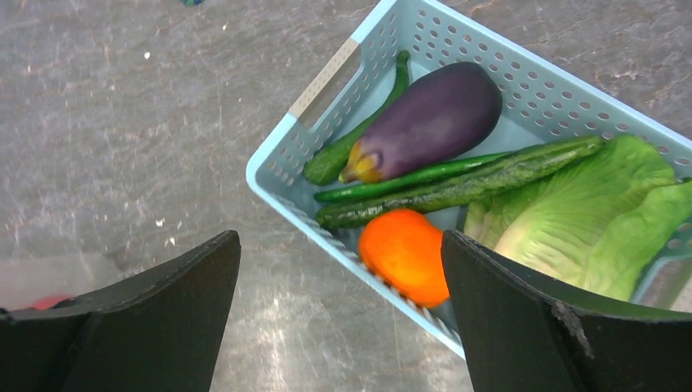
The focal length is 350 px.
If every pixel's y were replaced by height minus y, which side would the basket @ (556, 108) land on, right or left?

Right

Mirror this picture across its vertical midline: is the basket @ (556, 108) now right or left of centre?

Left

